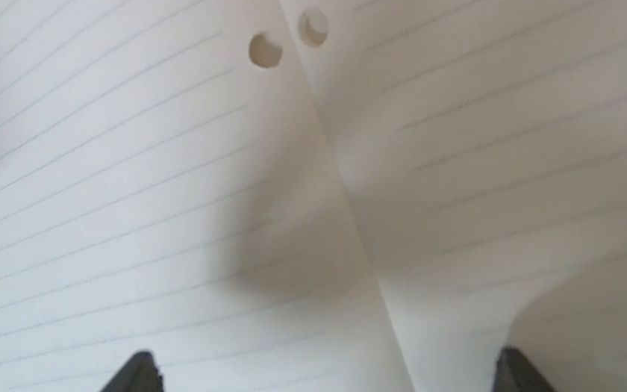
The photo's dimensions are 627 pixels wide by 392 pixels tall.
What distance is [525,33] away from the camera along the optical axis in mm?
92

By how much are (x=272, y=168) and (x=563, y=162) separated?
61mm

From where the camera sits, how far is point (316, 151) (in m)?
0.11

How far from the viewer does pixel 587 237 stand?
9.9 cm

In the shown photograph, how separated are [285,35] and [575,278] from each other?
75 millimetres

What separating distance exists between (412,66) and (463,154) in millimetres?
20

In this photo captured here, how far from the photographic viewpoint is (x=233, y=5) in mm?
112

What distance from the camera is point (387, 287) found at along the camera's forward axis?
0.12 metres

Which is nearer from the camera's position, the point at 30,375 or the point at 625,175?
the point at 625,175

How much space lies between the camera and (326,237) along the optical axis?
0.391ft

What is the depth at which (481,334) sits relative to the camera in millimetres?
111

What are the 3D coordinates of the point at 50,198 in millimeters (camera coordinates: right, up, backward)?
(-76, 0, -147)

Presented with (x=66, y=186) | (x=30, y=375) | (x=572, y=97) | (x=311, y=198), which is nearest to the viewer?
(x=572, y=97)

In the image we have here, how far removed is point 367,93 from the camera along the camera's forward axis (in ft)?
0.35

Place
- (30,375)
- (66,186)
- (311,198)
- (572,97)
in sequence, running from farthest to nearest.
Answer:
(30,375) > (66,186) > (311,198) > (572,97)

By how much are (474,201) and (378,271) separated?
0.03 meters

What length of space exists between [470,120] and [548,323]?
0.04 meters

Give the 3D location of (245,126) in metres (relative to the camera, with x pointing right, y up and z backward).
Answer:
(-0.016, 0.016, -0.118)

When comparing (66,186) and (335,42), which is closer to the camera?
(335,42)

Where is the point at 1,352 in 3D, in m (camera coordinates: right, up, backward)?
(-0.100, -0.045, -0.171)

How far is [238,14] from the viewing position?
11.2 centimetres

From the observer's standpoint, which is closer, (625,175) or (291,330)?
(625,175)

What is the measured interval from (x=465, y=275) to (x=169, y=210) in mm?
74
